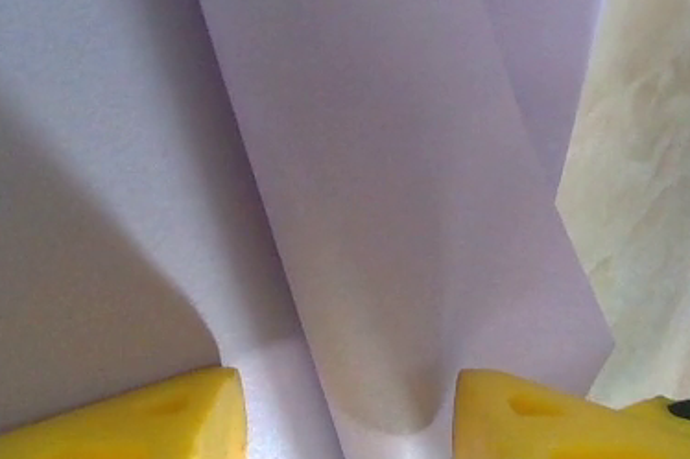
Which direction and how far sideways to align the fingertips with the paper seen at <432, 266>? Right by 0.011 m.
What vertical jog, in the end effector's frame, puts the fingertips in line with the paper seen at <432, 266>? Up by 0.015 m.
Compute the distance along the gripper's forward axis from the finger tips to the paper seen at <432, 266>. 0.009 m.
